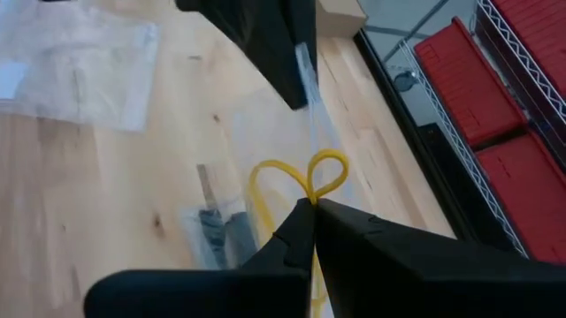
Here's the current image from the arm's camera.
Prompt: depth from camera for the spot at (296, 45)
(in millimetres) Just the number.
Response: 115

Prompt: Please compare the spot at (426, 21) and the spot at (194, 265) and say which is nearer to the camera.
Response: spot at (194, 265)

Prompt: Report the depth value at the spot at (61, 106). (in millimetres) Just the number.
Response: 282

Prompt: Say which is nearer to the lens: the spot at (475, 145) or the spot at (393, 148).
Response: spot at (393, 148)

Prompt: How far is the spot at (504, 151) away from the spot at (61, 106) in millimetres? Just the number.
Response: 1366

